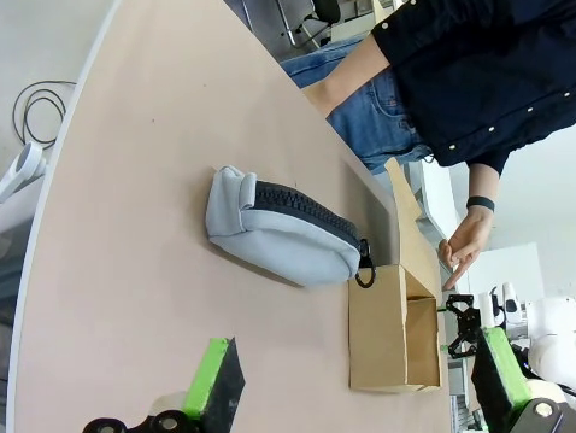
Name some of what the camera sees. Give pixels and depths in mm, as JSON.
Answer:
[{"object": "pouch", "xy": [278, 232], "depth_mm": 402}]

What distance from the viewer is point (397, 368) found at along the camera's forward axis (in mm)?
572

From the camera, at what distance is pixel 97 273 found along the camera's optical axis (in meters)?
0.294

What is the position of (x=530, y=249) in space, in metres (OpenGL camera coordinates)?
(1.376, -0.191, -2.213)

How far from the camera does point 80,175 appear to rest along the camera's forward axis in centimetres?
29.5

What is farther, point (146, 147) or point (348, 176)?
point (348, 176)

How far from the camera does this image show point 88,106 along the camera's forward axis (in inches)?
12.16

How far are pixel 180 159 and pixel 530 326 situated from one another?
803 mm

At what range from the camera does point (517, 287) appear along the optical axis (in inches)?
87.37

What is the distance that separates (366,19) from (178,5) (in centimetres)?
247.7

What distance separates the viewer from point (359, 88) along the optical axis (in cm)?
83.5

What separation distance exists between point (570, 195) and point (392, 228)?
2825 millimetres

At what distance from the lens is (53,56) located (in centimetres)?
114.6

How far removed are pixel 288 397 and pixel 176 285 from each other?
0.663 ft

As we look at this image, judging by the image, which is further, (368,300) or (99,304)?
(368,300)

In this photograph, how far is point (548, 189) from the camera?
2.911m

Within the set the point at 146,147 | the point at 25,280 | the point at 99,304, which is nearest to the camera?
the point at 25,280

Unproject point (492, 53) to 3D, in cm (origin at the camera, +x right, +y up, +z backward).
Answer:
(36.0, 29.1, -68.0)
